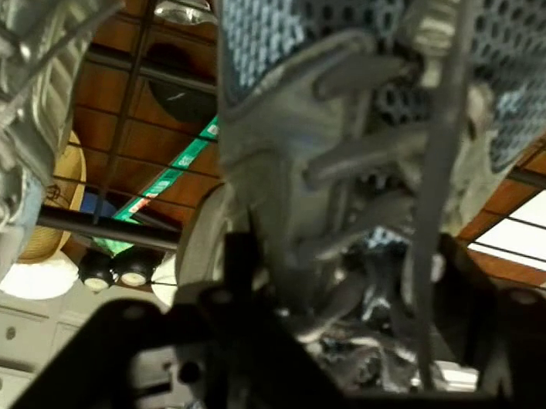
> The spot at pixel (40,339) further away than the spot at pixel (155,215)?
yes
> The spot at pixel (468,304) further away than the spot at pixel (149,399)?
yes
> I want to know how far the spot at pixel (354,196) is from the camera. Answer in mm.
133 mm
> Camera-to-spot at pixel (483,275) range (mm)?
141 mm
> Has the spot at pixel (438,131) got more than 86 mm of space between it and the camera?
yes
> What's the spatial distance between the spot at pixel (155,215) and the spot at pixel (354,196) (mm)?
706 mm
